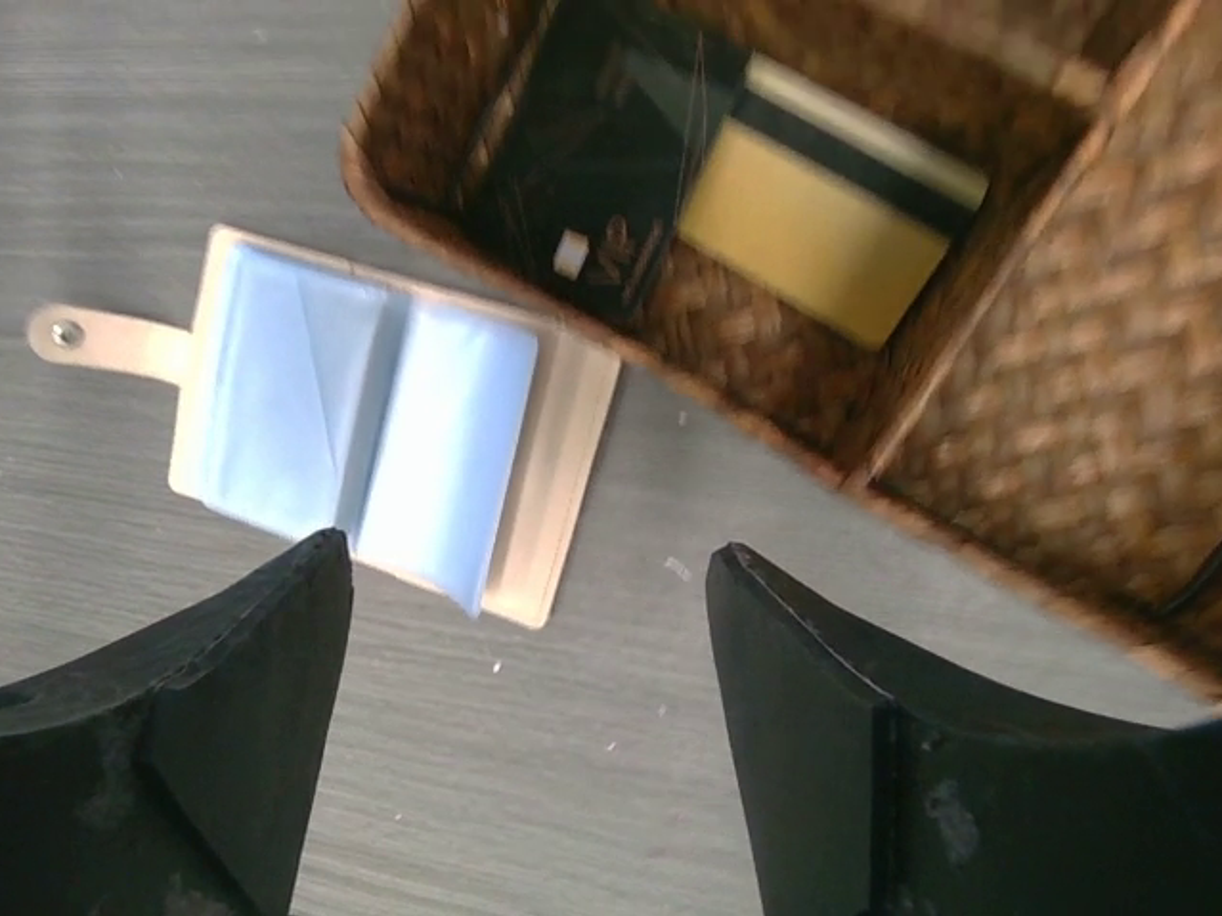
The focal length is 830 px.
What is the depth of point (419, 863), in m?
0.32
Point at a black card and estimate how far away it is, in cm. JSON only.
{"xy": [626, 81], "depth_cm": 25.0}
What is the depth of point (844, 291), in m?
0.25
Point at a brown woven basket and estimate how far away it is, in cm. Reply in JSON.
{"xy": [1083, 406], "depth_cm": 24.0}
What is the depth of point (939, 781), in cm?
6.3
